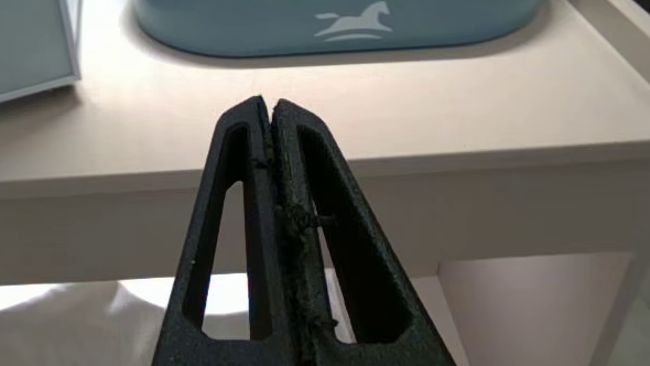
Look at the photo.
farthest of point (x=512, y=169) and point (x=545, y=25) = point (x=545, y=25)
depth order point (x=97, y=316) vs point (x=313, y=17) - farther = point (x=97, y=316)
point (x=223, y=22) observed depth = 20.3 inches
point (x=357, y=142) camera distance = 17.8 inches
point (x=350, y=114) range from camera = 18.9 inches
